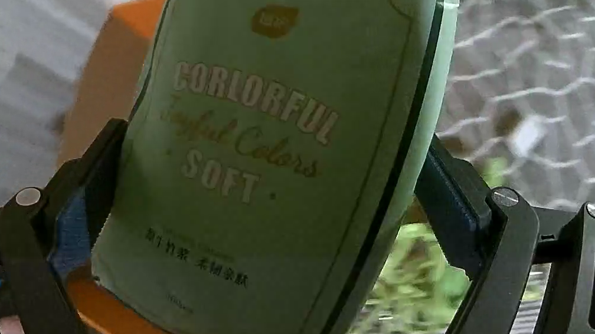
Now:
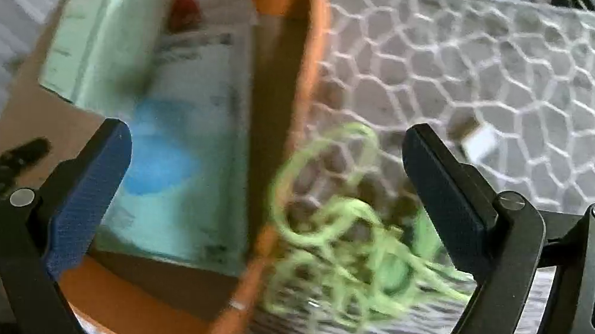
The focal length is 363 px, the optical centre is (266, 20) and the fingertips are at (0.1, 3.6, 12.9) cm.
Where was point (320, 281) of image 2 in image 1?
[388, 299]
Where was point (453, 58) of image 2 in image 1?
[487, 50]
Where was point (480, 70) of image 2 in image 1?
[517, 57]
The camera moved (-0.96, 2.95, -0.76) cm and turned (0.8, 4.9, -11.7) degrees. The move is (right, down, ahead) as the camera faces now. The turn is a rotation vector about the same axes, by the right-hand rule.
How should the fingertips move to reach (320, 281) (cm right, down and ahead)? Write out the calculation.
Match in image 1: (388, 299)
Lens distortion: too large to triangulate
Depth ~ 20.2 cm
Right of the camera ~ 3.7 cm
Down from the camera ~ 18.1 cm
From the fingertips = (right, down, depth) - fingertips = (3.7, 18.1, 20.2) - (0.1, 3.6, 12.9) = (3.6, 14.5, 7.3) cm
Between the fingers? no
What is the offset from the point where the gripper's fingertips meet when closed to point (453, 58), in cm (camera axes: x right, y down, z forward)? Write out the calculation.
Match in image 1: (487, 50)
Lens distortion: too large to triangulate
Depth ~ 27.8 cm
Right of the camera ~ 15.9 cm
Down from the camera ~ 3.2 cm
From the fingertips = (right, down, depth) - fingertips = (15.9, 3.2, 27.8) - (0.1, 3.6, 12.9) = (15.8, -0.4, 14.9) cm
Between the fingers? no
